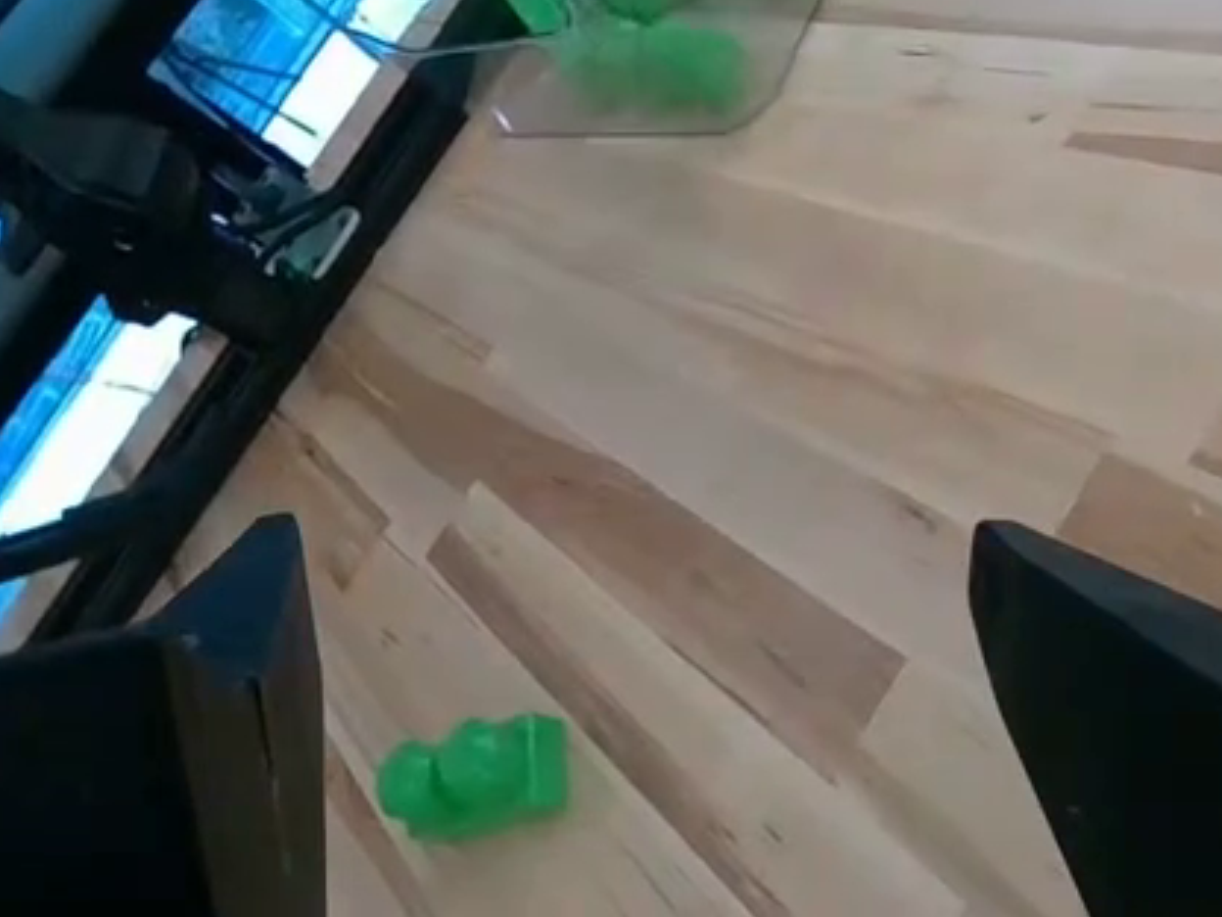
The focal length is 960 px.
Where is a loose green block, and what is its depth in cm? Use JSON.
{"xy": [474, 774], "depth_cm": 32.3}
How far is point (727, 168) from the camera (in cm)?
44.0
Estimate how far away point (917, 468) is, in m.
0.31
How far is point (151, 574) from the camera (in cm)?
59.5
